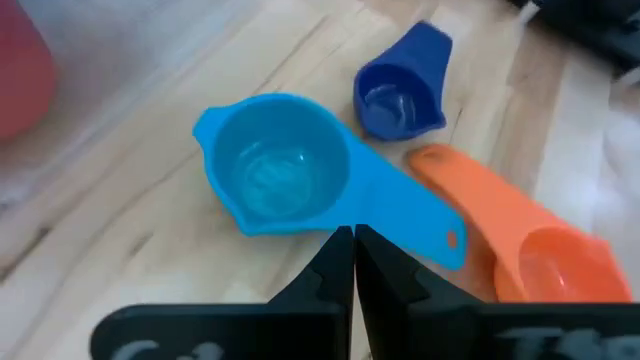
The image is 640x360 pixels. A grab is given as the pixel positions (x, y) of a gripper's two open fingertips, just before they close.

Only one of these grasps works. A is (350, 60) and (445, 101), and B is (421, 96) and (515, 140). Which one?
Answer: A

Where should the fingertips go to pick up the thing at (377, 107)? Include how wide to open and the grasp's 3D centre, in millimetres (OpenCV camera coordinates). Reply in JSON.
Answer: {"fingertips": [[348, 63], [446, 102]], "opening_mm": 69, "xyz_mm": [49, -65, 208]}

